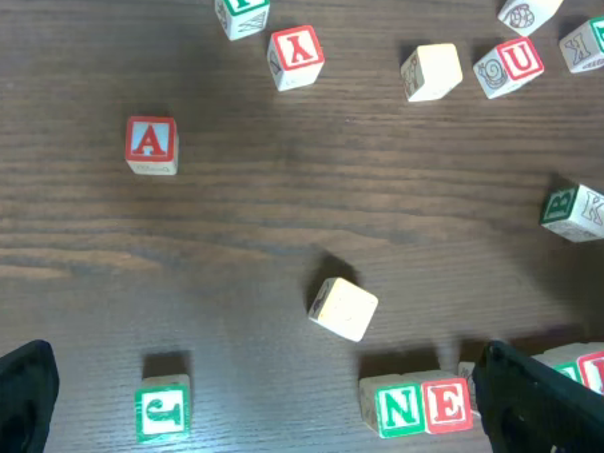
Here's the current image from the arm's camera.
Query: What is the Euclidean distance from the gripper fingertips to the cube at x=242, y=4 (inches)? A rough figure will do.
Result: 11 inches
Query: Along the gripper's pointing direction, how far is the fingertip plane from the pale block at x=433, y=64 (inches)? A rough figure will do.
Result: 10 inches
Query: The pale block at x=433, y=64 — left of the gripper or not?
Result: no
